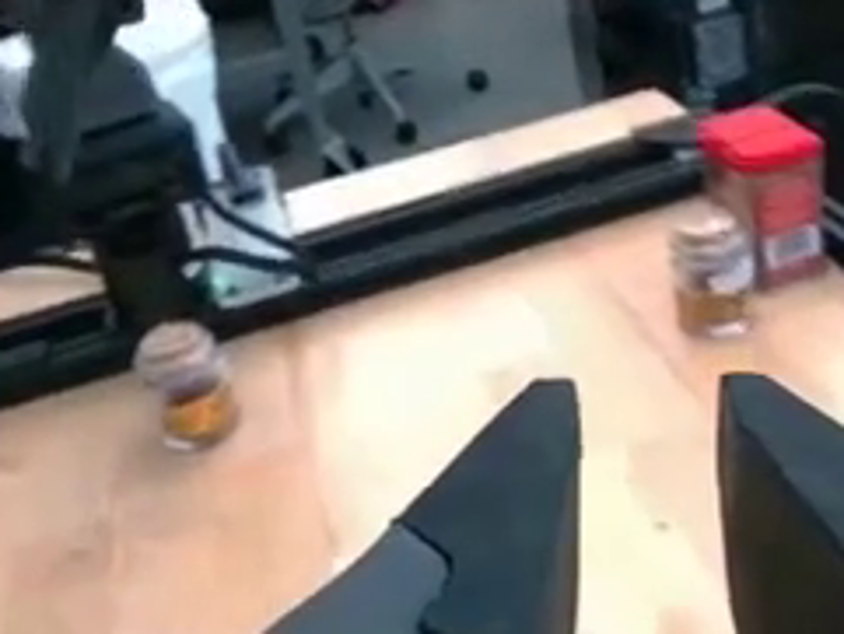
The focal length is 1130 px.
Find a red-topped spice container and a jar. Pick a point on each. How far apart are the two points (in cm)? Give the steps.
Red-topped spice container: at (765, 152), depth: about 58.3 cm
Jar: at (183, 362), depth: about 56.0 cm
Offset across the image: about 31.1 cm
Depth offset = 58.3 - 56.0 = 2.3 cm
Distance = sqrt(offset across the image^2 + depth offset^2) = sqrt(31.1^2 + 2.3^2) = 31.2 cm
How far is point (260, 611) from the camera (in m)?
0.47
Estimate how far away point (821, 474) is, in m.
0.08
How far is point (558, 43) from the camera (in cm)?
356.6
